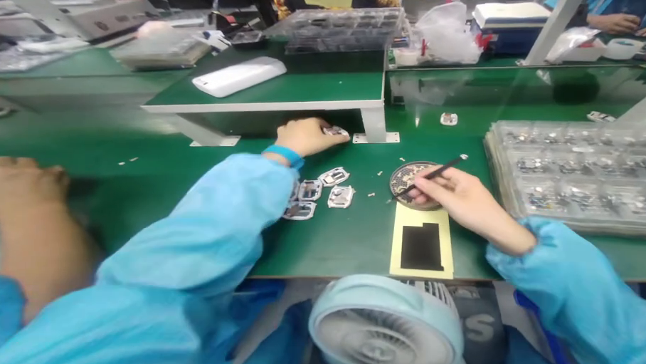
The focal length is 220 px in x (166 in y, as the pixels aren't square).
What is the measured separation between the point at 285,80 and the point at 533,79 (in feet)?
2.921

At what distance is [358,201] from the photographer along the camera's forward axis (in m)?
0.389

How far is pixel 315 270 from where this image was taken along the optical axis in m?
0.350

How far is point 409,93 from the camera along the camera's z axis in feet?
2.385

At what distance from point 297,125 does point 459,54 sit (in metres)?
0.626

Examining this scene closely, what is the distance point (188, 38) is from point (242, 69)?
2.498 ft

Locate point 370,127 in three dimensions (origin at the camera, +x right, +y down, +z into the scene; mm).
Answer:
(84, -134, 392)

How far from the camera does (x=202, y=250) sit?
11.63 inches

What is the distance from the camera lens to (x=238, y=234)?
0.992 feet

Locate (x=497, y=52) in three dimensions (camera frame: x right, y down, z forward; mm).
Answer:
(545, -550, 509)

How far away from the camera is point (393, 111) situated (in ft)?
2.551

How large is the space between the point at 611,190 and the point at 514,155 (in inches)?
5.16

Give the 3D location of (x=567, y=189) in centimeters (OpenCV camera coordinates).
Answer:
(33.1, 2.1, 22.9)

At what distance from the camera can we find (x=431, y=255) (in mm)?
305

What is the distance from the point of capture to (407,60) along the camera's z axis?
1.955 ft

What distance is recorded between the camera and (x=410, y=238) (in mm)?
327
